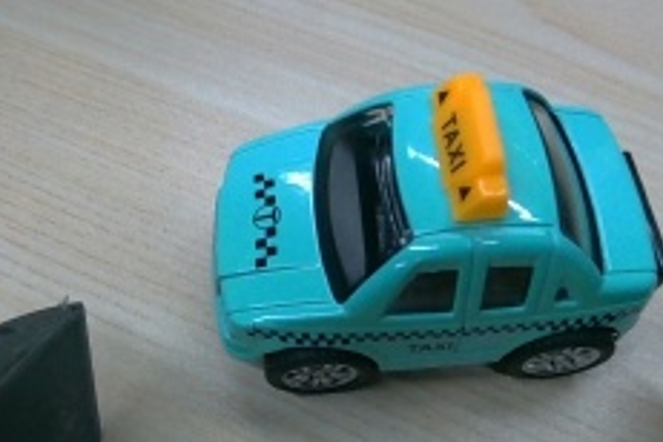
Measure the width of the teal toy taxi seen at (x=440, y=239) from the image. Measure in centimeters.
4.0 cm.
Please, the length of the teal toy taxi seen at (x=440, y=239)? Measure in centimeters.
6.2 cm.
